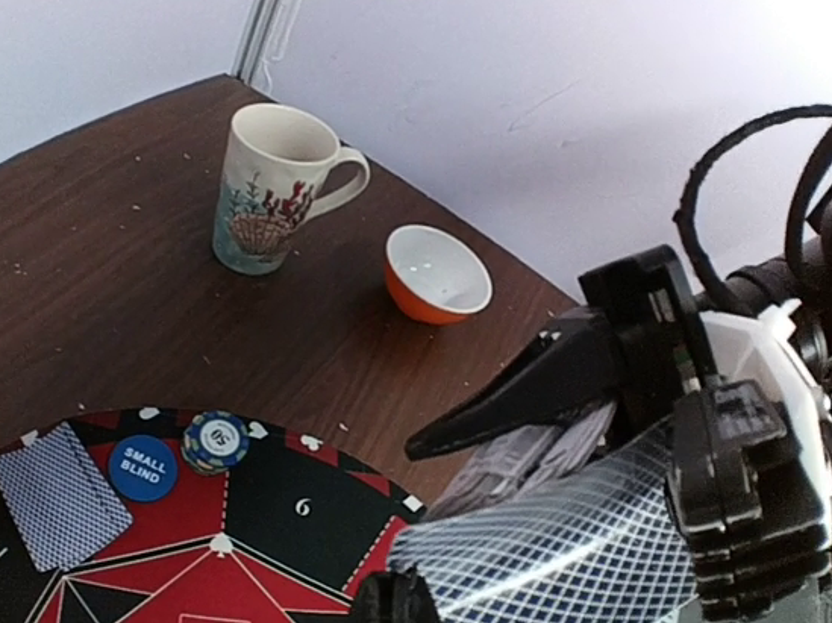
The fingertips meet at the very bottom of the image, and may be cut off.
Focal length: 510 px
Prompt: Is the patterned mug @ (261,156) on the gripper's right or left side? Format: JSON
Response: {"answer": "left"}

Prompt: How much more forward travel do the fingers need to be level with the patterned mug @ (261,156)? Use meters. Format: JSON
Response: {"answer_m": 0.317}

